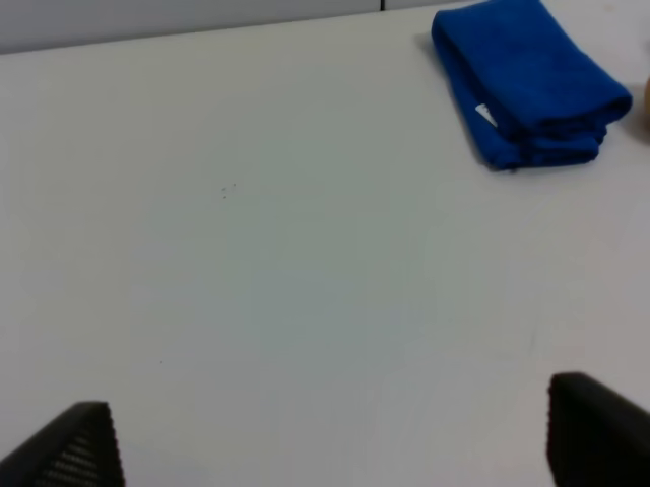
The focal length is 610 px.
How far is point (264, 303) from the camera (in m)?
0.35
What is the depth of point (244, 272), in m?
0.36
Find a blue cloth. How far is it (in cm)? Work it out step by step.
Position in the image: (567, 103)
Edges: (460, 108), (587, 57)
Apparent size = √((587 − 460)² + (108 − 57)²) = 137 px
True size ≈ 9.9 cm
Depth = focal length × true size / apparent size = 610 × 9.9 / 137 = 44.1 cm
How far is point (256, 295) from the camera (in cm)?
35.2
